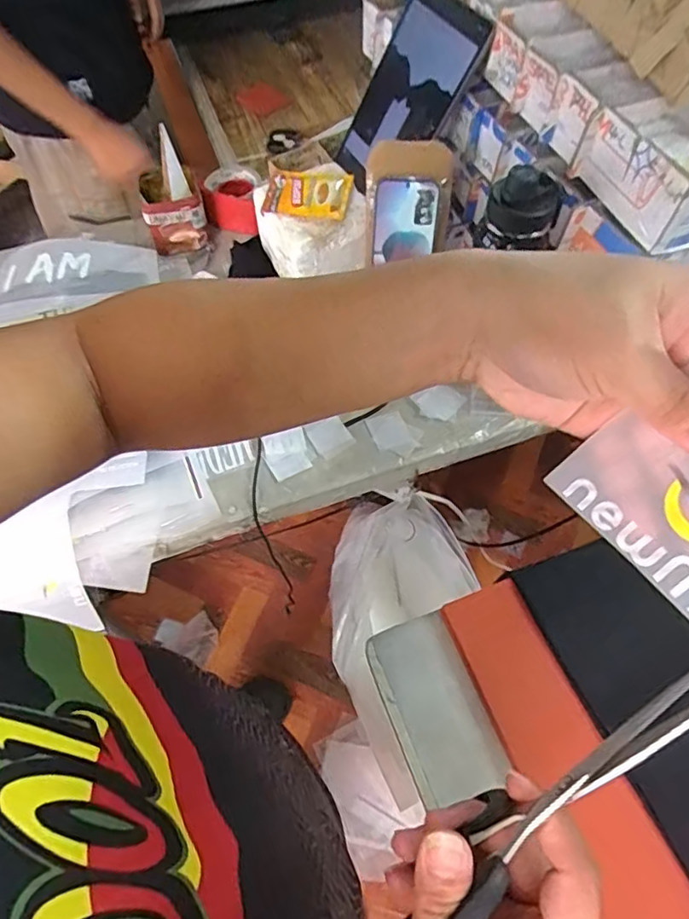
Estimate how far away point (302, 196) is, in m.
0.764
